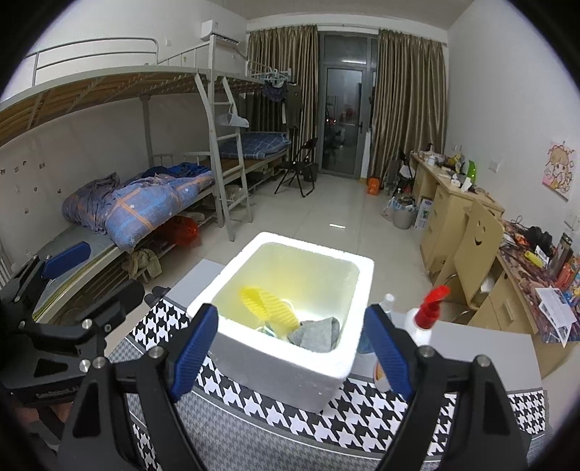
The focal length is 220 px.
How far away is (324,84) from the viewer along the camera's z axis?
286.8cm

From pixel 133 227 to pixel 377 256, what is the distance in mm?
1825

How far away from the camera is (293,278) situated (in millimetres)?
339

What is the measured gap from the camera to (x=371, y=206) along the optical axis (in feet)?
8.86

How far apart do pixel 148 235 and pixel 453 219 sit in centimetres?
242.3

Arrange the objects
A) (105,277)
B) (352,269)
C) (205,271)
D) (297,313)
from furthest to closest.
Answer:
(105,277), (205,271), (297,313), (352,269)

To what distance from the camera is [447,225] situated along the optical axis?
1.36 m

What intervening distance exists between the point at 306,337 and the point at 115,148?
2.40 metres

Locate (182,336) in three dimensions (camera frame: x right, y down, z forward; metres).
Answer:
(-0.049, 0.040, 0.086)

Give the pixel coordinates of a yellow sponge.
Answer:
[270,308]

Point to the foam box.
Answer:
(290, 366)

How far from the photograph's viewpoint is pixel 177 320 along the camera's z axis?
14.77 inches

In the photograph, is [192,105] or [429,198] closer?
[429,198]

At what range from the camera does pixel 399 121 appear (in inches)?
104.99

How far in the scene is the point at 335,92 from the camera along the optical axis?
292.2cm

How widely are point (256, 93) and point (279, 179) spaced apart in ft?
5.45

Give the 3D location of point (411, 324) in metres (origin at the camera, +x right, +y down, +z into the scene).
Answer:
(0.142, 0.091, 0.222)

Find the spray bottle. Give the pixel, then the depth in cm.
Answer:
(422, 321), 20.7 cm

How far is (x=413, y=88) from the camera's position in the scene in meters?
2.29

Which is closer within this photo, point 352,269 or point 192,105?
point 352,269

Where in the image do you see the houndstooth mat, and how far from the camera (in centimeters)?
(355, 406), 25.7 centimeters
